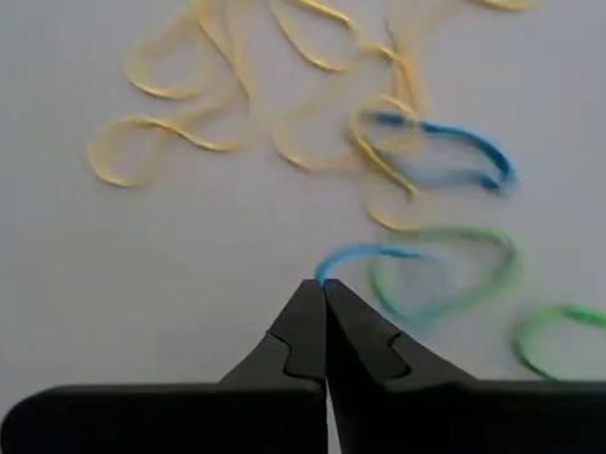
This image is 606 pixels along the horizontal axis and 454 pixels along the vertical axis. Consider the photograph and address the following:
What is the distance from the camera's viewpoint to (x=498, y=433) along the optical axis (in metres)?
0.036

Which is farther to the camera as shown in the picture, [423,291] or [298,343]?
[423,291]

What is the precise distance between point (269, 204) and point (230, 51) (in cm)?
7.8

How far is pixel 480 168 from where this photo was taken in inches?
7.84

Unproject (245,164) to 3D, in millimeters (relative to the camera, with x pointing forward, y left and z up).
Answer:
(197, 28, 30)

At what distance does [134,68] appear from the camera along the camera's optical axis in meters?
0.197

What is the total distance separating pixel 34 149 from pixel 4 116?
2.3 centimetres

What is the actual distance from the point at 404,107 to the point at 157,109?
4.72 inches

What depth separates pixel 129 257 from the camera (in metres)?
0.192

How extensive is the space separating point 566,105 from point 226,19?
17.0cm

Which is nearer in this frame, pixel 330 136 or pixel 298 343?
pixel 298 343

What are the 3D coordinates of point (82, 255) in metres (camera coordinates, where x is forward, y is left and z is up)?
(0.192, 0.106, -0.014)

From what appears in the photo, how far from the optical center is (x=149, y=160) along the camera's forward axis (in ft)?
0.640

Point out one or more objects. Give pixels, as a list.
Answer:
- blue rubber band (368,250)

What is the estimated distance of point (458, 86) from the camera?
7.92 inches

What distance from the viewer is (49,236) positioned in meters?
0.192

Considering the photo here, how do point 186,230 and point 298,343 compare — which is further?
point 186,230

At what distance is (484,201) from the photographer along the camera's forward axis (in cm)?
19.9
